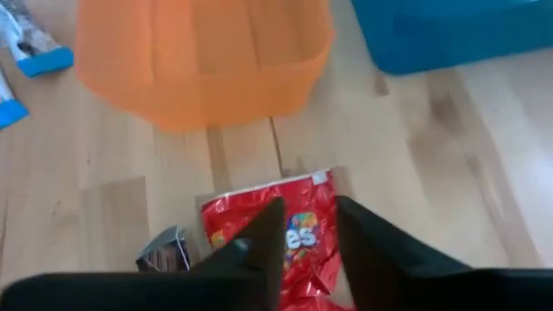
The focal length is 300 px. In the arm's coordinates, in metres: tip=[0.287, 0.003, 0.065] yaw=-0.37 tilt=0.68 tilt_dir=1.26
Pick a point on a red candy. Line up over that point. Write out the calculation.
Red candy: pixel (314, 255)
Where the gripper would land: (314, 230)
Offset right in the picture ≈ 0.000 m
Offset up in the picture ≈ -0.014 m
Picture right, in the arm's axes = (cos(yaw), sin(yaw)) = (cos(-0.37), sin(-0.37)) = (0.932, -0.362)
Picture up, in the arm's axes = (-sin(yaw), cos(yaw)) = (0.362, 0.932)
Move = offset right × picture right + offset up × picture up = 0.000 × (0.932, -0.362) + (-0.014) × (0.362, 0.932) = (-0.005, -0.013) m
Target = tip + move = (0.287, 0.003) + (-0.005, -0.013) = (0.282, -0.010) m
Length of the move = √((-0.005)² + (-0.013)²) = 0.014 m
Lined up to begin with (within 0.02 m)? 0.014 < 0.02, so yes
